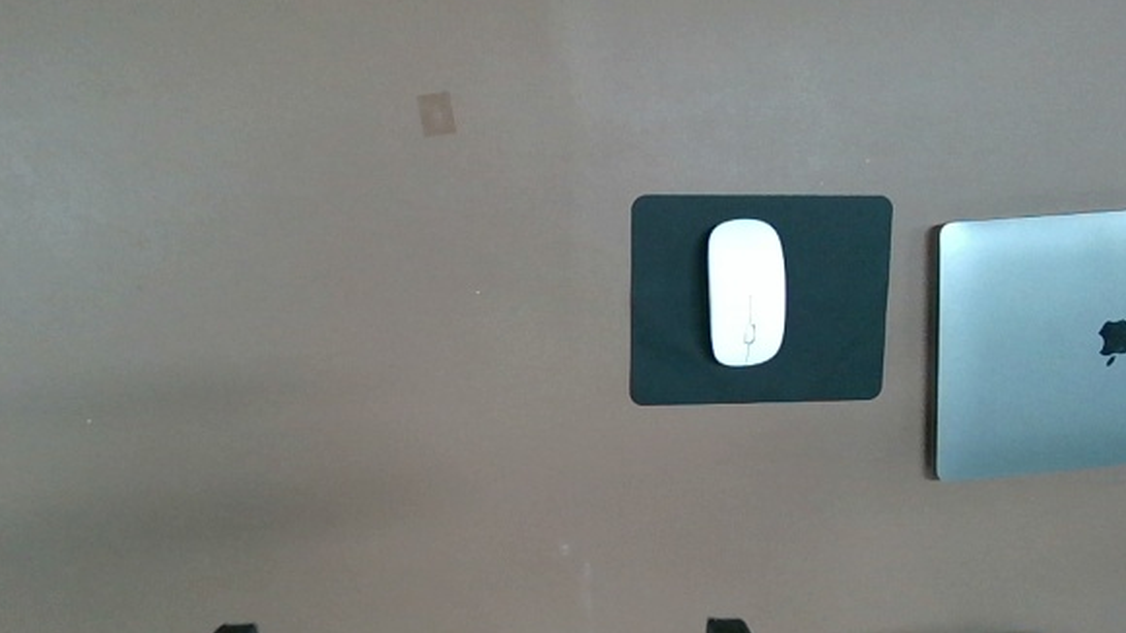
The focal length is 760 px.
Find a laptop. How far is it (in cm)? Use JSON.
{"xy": [1043, 298], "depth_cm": 60.1}
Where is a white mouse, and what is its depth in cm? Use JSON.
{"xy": [746, 249], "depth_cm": 57.1}
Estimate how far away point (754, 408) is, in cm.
60.3
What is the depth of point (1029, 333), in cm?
60.4
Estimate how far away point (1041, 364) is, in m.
0.609
